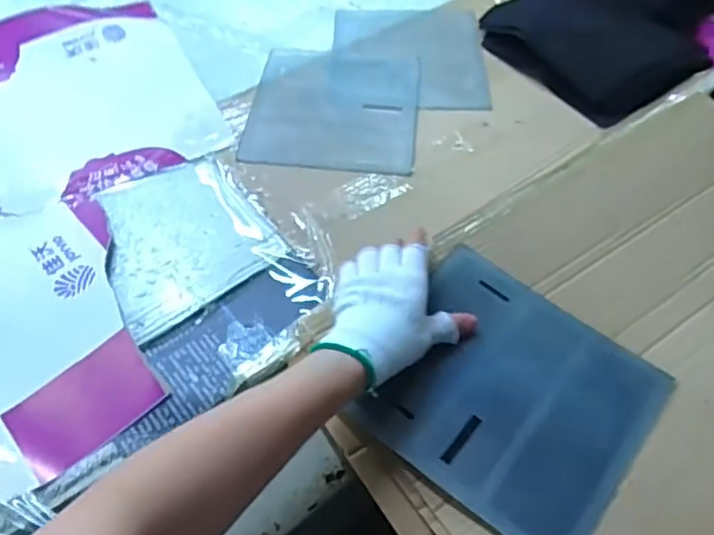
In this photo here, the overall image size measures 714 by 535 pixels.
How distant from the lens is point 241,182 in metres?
0.672

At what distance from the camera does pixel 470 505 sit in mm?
457

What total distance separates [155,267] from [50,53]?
15.79 inches

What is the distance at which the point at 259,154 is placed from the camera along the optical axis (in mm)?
693

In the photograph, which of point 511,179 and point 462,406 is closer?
point 462,406

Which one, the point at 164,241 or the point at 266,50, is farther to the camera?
the point at 266,50

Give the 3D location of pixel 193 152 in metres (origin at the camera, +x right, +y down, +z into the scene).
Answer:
(-0.184, -0.129, 0.704)

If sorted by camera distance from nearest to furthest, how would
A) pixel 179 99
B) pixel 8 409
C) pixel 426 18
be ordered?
pixel 8 409, pixel 179 99, pixel 426 18

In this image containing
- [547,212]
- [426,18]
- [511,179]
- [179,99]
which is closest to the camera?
[547,212]

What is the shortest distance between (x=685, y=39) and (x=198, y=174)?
2.103 ft

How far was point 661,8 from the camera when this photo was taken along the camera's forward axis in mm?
818

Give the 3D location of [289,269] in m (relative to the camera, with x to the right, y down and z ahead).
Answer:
(-0.066, 0.002, 0.613)

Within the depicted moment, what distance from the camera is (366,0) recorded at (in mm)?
929

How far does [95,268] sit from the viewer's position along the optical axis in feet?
1.951

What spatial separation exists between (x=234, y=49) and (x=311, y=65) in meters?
0.120

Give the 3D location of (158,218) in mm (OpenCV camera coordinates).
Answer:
(-206, -51, 649)

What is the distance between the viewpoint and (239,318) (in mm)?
579

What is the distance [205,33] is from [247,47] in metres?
0.066

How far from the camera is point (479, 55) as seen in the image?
80.4 cm

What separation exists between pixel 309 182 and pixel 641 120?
1.243ft

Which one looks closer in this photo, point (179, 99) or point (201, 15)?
point (179, 99)

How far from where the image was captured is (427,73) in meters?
0.781

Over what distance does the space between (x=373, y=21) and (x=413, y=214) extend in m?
0.346
